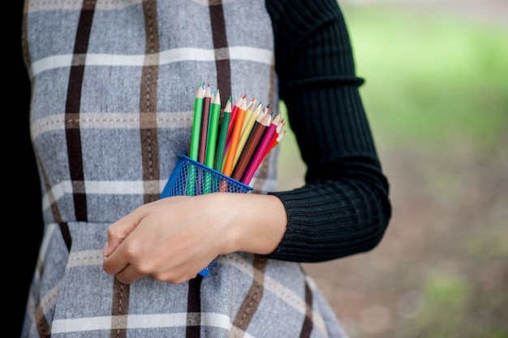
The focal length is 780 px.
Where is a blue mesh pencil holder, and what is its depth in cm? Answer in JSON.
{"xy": [200, 184], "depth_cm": 79.1}
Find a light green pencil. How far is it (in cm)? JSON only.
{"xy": [196, 123], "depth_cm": 78.7}
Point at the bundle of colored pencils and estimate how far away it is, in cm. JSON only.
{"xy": [233, 134], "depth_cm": 78.7}
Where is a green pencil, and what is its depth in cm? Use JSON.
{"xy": [213, 130], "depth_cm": 78.1}
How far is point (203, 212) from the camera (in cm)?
74.4
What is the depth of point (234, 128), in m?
0.788
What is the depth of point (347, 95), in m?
0.893
